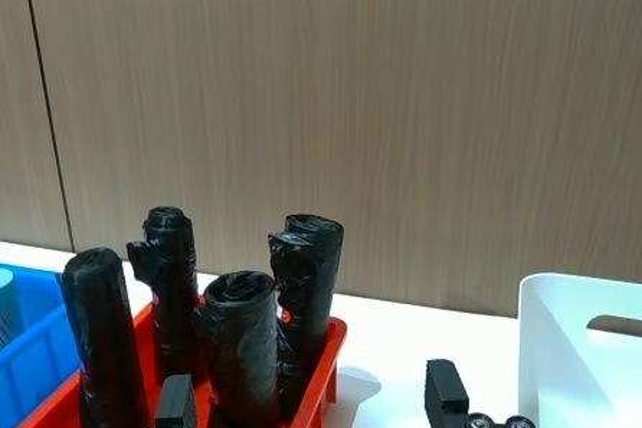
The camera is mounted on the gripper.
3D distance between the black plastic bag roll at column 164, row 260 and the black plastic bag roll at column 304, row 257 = 11.4 cm
